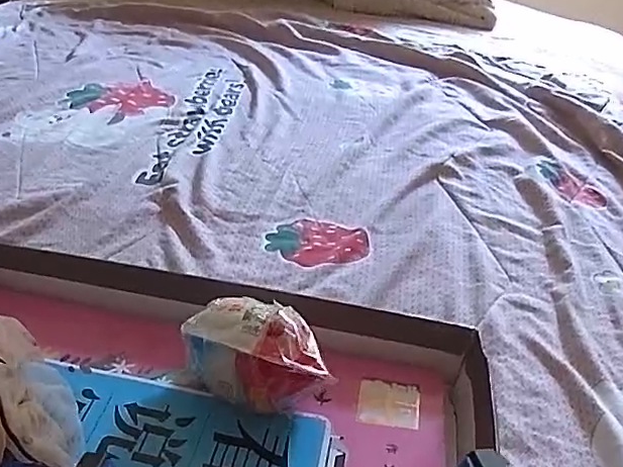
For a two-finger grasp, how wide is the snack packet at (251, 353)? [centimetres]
That'd be about 5.6 cm.
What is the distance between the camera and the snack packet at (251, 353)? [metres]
Close to 0.273 m.
